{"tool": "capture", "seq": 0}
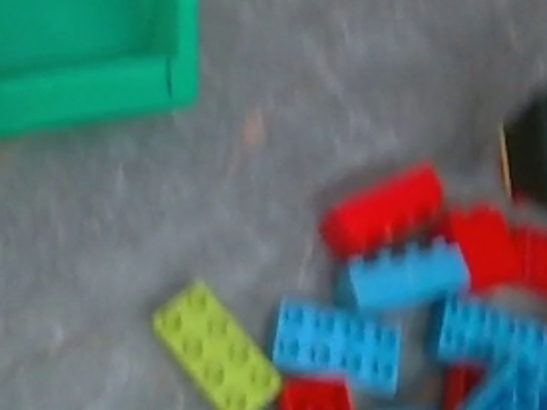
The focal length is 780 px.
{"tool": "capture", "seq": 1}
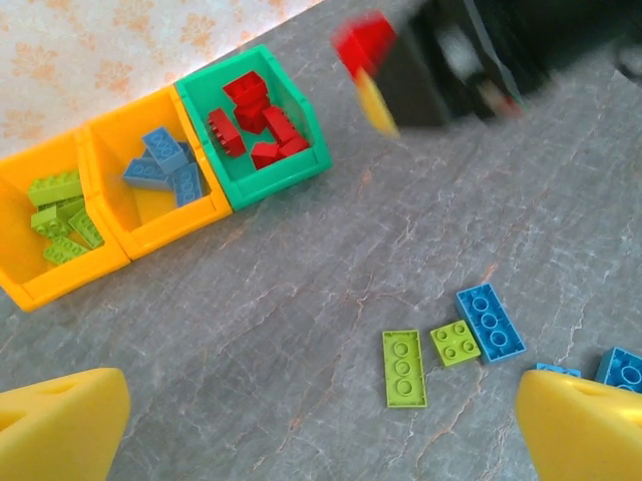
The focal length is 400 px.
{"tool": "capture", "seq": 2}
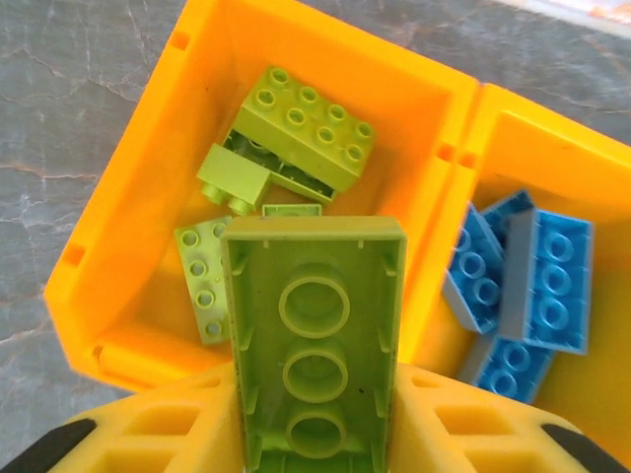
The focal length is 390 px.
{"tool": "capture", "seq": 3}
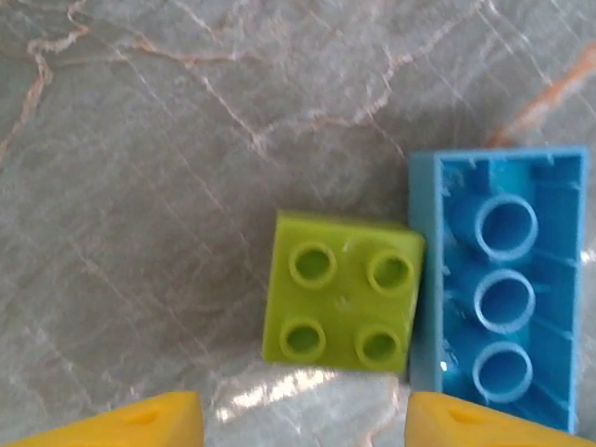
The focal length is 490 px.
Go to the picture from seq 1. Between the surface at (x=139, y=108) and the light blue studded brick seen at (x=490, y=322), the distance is 44.9 centimeters.
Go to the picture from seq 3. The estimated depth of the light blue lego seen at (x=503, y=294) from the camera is 10.7 centimeters.
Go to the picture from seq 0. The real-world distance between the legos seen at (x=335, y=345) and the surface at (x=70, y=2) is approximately 24.7 centimeters.
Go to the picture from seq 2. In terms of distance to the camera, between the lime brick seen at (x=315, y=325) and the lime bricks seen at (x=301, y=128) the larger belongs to the lime bricks.
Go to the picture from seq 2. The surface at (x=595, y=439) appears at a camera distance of 17.2 centimeters.
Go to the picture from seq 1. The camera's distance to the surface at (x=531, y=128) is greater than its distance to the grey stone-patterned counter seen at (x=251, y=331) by 6.6 centimeters.
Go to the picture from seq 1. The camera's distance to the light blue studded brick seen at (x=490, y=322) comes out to 34.2 centimeters.
